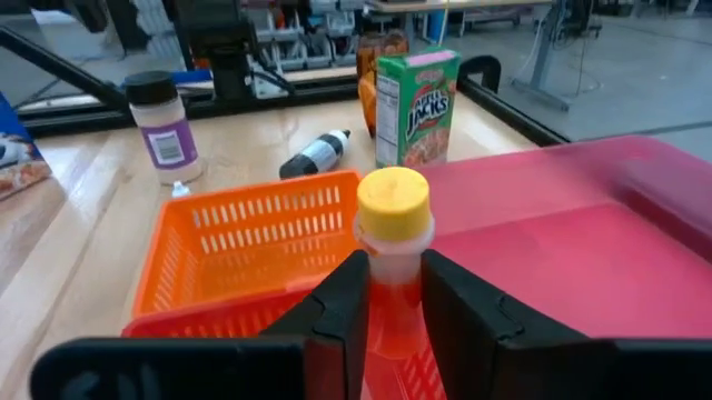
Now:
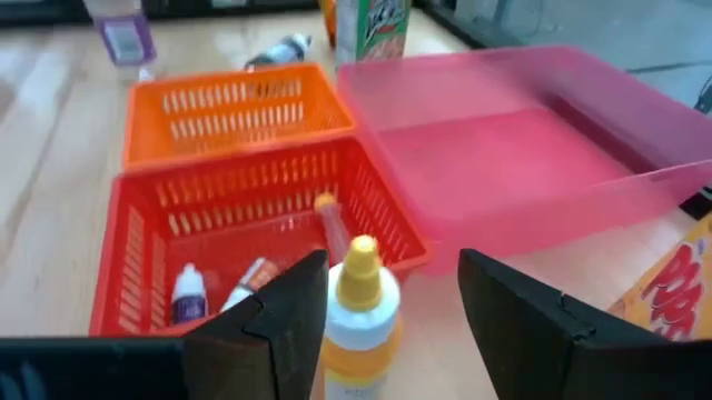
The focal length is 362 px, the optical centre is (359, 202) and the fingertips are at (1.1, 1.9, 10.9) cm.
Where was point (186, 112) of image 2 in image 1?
[217, 226]
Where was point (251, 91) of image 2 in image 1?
[287, 201]
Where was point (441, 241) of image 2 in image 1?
out of view
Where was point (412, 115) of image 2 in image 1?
[461, 218]
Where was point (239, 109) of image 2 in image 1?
[274, 220]
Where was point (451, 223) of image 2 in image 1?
out of view
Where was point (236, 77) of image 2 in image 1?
[270, 188]
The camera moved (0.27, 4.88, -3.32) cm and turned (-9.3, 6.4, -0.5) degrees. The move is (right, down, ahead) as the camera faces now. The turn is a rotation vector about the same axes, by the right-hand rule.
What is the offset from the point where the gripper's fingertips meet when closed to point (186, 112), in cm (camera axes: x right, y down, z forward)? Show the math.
In image 1: (217, 226)
Lens distortion: small
With the camera's turn undone = (217, 226) rotated by (9.3, -6.4, 0.5) degrees = (167, 165)
Parallax in y = 165 − 112 = 53 px
Pixels from centre = 165 − 202 = -37 px
Depth = (focal length × move down − pixels from centre × move ahead) / parallax = (362 × 4.88 − (-37) × (-3.32)) / 53 = (1766.56 − 122.84) / 53 = 1643.72 / 53 = 31.0 cm
Right of the camera ≈ -15.0 cm
Down from the camera ≈ -7.8 cm
From the fingertips = (right, down, depth) − fingertips = (-15.0, -7.8, 31.0) − (1.1, 1.9, 10.9) = (-16.1, -9.7, 20.1) cm
Would the fingertips close on that exact spot? no
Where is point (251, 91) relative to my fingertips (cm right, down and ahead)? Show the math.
In image 1: (287, 201)
Lens distortion: small
With the camera's turn undone = (287, 201) rotated by (9.3, -6.4, 0.5) degrees = (243, 140)
Parallax in y = 140 − 91 = 49 px
Pixels from centre = 140 − 202 = -62 px
Depth = (focal length × move down − pixels from centre × move ahead) / parallax = (362 × 4.88 − (-62) × (-3.32)) / 49 = (1766.56 − 205.84) / 49 = 1560.72 / 49 = 31.9 cm
Right of the camera = (x − centre x) × depth / focal length = (251 − 359) × 31.9 / 362 = -9.5 cm
Down from the camera = (y − centre y) × depth / focal length = (91 − 202) × 31.9 / 362 = -9.8 cm
From the fingertips = (right, down, depth) − fingertips = (-9.5, -9.8, 31.9) − (1.1, 1.9, 10.9) = (-10.6, -11.7, 21.0) cm
Would the fingertips close on that exact spot? no
